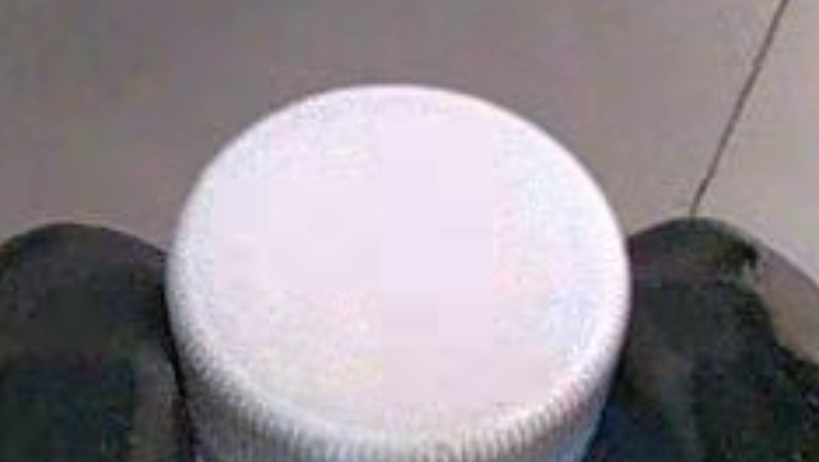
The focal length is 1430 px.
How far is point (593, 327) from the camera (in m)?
0.081
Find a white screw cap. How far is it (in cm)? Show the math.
Pixel: (397, 267)
Edges: (173, 329), (624, 329)
Size in pixels = 624 − 173 = 451 px
Real size ≈ 2.6 cm
Depth = focal length × real size ÷ size in pixels = 1430 × 2.6 ÷ 451 = 8.2 cm
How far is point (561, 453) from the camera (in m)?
0.083
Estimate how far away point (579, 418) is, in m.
0.081
